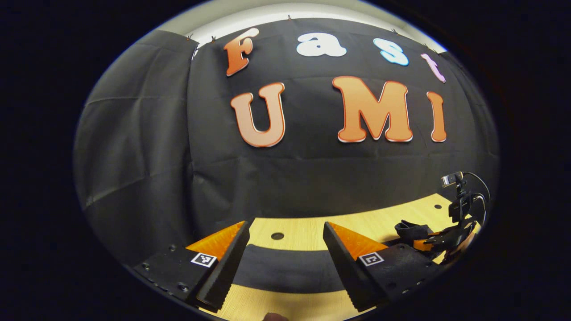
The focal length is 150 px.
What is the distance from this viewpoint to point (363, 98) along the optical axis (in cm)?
43.7

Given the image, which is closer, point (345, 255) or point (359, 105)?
point (345, 255)

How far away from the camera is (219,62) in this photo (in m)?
0.537

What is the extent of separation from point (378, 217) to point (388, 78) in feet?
2.256

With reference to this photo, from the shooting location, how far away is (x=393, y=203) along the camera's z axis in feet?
1.688

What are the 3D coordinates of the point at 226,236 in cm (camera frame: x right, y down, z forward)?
(-5.2, 7.4, 10.4)

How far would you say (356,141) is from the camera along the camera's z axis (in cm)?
48.7

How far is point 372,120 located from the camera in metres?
0.452

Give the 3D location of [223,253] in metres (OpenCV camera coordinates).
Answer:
(-0.045, 0.075, 0.076)

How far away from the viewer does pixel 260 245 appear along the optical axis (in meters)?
0.439

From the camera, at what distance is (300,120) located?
1.726ft

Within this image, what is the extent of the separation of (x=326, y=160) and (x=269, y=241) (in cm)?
42.0

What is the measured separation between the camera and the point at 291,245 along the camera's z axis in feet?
1.426

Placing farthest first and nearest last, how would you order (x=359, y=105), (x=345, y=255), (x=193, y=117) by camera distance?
(x=193, y=117)
(x=359, y=105)
(x=345, y=255)

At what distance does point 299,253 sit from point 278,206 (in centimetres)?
28.9

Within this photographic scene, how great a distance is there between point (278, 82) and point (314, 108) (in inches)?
7.93

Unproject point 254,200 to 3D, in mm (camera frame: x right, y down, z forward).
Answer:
(-147, 208, 671)

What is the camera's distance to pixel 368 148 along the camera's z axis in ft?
1.604

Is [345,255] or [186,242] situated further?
[186,242]

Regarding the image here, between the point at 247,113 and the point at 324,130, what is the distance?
343 millimetres

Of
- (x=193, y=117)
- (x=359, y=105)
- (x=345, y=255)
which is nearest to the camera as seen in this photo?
(x=345, y=255)

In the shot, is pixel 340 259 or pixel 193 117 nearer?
pixel 340 259

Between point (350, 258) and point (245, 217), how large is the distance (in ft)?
2.351
